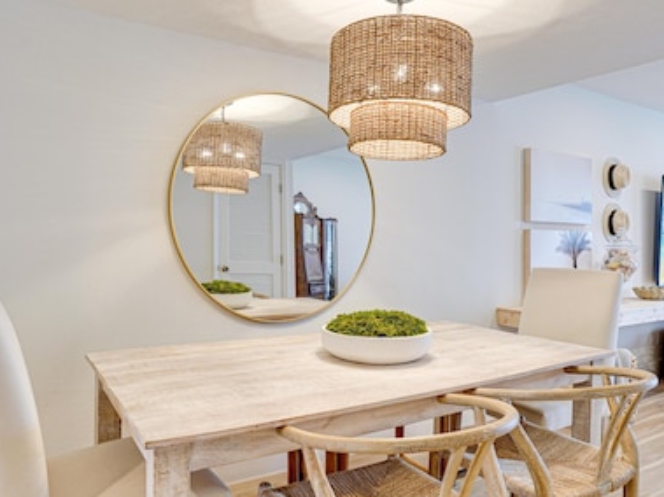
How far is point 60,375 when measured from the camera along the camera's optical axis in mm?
2016

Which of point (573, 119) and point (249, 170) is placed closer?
point (249, 170)

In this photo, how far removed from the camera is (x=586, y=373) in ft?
5.93

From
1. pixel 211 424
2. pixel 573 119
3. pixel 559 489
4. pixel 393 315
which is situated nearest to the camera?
pixel 211 424

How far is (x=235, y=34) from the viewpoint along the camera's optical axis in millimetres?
2266

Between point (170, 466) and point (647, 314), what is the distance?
3.82m

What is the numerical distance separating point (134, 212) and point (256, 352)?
0.86m

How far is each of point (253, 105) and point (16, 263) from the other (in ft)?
4.04

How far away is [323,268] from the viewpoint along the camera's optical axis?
265cm

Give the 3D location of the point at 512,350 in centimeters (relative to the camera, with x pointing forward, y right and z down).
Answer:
(193, 68, 39)

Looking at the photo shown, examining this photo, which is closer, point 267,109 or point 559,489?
point 559,489

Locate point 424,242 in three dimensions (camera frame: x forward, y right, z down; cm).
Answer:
(308, 56, -4)

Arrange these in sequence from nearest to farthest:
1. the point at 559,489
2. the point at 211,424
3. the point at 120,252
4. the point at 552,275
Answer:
the point at 211,424, the point at 559,489, the point at 120,252, the point at 552,275

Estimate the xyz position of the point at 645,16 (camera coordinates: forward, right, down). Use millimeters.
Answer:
(2110, 1291, -960)

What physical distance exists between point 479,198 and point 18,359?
9.26 feet

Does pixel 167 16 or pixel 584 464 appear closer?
pixel 584 464

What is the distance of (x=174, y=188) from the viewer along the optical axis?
2216mm

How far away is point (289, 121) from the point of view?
2.51 m

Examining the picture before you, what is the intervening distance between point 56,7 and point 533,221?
3.14m

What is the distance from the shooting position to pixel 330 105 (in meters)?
1.70

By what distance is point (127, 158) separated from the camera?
7.01 ft

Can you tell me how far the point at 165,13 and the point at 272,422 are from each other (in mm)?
1753

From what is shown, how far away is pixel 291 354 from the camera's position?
1830 millimetres
